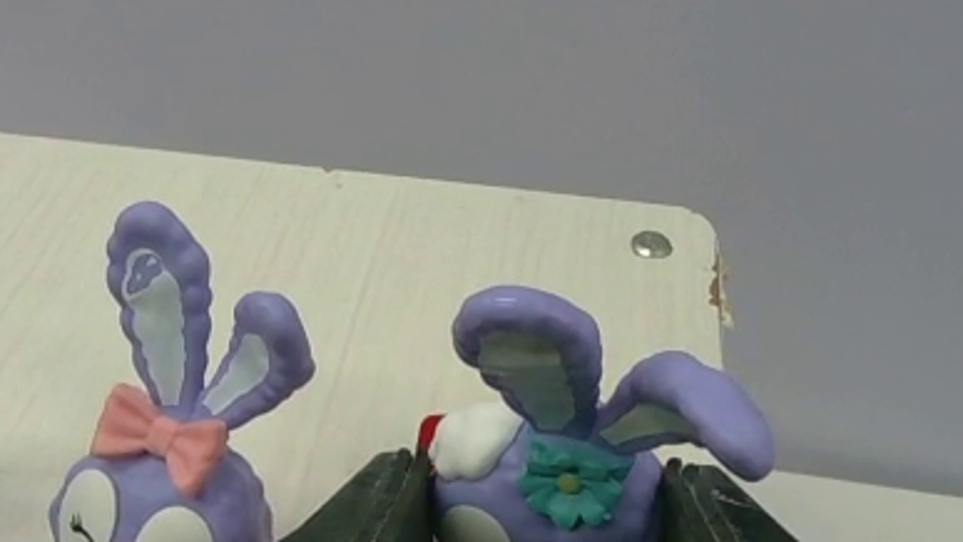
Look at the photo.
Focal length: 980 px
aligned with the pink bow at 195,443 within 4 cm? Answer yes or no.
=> No.
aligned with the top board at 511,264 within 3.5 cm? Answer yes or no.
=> No.
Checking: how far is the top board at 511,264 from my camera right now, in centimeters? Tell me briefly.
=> The top board at 511,264 has a depth from the camera of 27.1 cm.
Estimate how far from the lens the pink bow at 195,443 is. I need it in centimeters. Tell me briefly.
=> From where the picture was taken, the pink bow at 195,443 is about 15.2 cm away.
